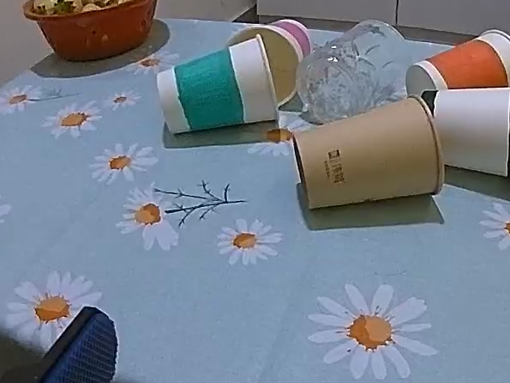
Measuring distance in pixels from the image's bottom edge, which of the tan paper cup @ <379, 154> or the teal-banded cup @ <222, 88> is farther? the teal-banded cup
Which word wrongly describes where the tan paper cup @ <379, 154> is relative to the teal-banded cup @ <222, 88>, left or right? left
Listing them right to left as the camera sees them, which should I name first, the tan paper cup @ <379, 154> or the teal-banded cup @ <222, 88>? the tan paper cup
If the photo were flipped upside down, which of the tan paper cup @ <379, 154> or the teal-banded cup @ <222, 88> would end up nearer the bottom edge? the teal-banded cup
